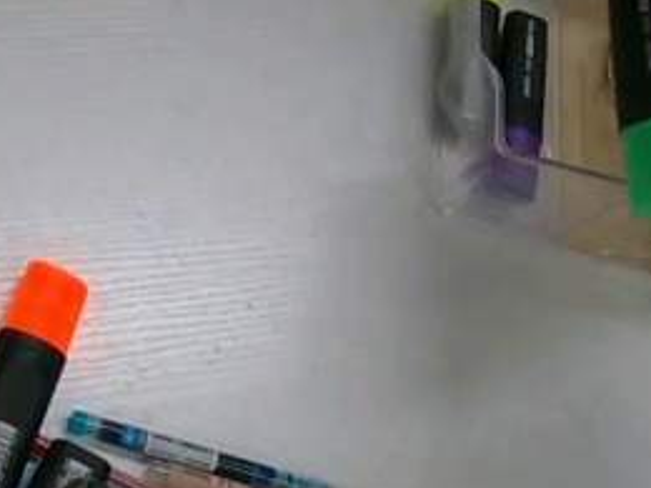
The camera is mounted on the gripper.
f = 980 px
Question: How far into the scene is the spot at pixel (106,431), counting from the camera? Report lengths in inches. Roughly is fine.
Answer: approximately 14 inches

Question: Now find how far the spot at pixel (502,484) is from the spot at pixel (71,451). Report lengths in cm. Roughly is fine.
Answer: approximately 21 centimeters

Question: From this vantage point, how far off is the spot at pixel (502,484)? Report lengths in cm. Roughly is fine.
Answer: approximately 44 centimeters

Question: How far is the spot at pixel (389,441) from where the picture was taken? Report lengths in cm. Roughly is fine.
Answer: approximately 42 centimeters

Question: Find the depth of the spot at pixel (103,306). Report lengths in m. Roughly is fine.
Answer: approximately 0.38 meters

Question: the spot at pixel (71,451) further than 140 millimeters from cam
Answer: yes

